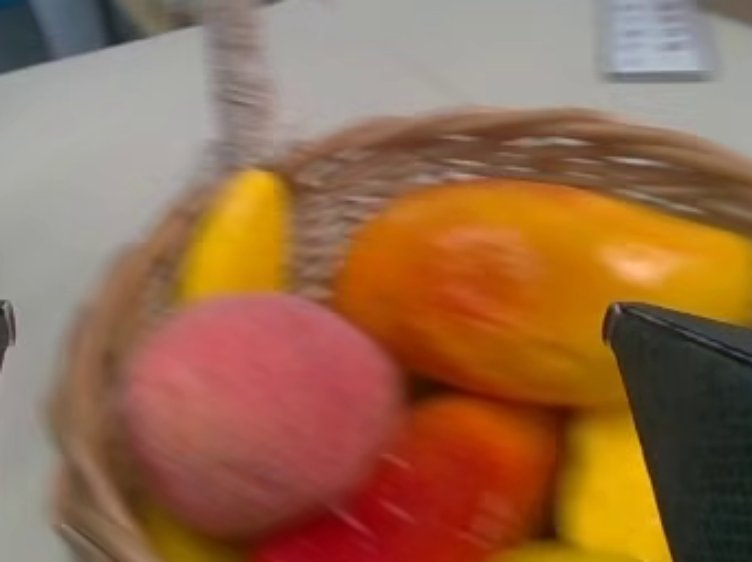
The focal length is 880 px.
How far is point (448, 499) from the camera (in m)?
0.208
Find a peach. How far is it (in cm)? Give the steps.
Position in the image: (261, 408)
Edges: (139, 467), (378, 348)
Size in pixels = √((378 - 139)² + (467 - 348)²) = 267 px
Physical size ≈ 6.4 cm
Distance from the camera = focal length × physical size / size in pixels = 880 × 6.4 / 267 = 21.1 cm
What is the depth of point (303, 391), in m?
0.196
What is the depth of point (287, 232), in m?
0.263
